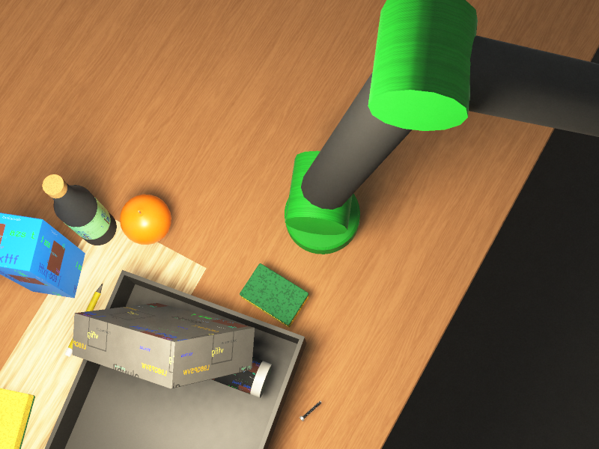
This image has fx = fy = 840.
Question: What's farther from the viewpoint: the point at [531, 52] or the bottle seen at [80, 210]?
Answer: The bottle seen at [80, 210]

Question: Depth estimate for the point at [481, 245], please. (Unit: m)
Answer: 1.4 metres

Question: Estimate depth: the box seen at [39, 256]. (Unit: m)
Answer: 1.2 metres

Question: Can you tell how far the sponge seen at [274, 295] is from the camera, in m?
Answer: 1.3 metres

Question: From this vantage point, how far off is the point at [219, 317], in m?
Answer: 1.3 metres

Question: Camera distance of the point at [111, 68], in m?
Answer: 1.5 metres

